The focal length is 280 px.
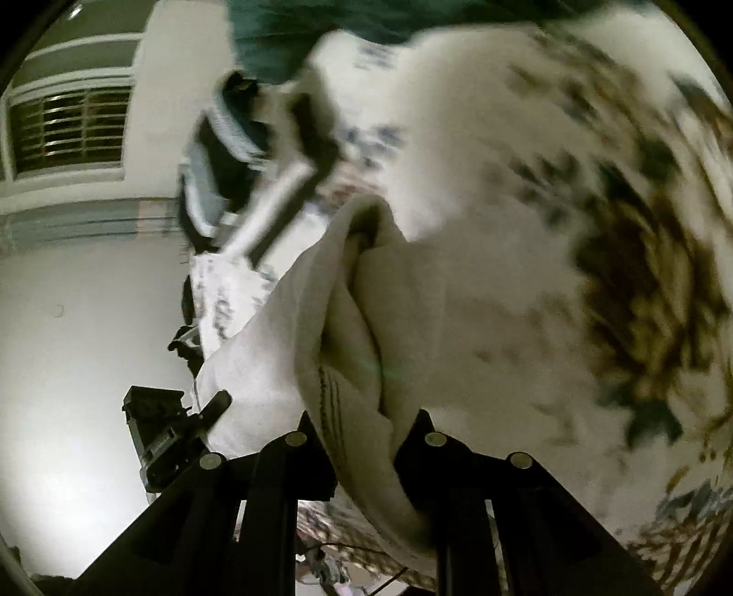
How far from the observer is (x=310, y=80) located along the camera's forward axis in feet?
1.42

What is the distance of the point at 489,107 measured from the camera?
0.23m

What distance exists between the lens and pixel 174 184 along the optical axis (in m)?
1.57

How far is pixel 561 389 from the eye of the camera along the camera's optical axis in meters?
0.20

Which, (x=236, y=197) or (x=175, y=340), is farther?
(x=175, y=340)

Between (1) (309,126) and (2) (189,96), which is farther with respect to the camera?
(2) (189,96)

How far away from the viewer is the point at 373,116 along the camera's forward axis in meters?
0.34

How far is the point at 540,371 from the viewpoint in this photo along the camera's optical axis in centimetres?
21.9

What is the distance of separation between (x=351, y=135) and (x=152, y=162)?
1.86 meters

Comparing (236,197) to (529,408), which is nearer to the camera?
(529,408)

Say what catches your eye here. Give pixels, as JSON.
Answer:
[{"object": "barred window", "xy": [69, 133]}, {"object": "white wall", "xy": [69, 298]}]

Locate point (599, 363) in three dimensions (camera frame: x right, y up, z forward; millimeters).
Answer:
(200, -48, 178)

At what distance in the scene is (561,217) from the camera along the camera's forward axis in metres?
0.20

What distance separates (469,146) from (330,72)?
1.134 feet

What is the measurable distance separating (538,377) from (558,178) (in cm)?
18.3

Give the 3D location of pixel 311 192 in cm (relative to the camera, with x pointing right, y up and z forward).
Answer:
(-9.1, 18.9, 43.8)

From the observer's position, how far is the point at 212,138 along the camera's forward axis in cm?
33.2

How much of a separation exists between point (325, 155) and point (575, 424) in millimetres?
490
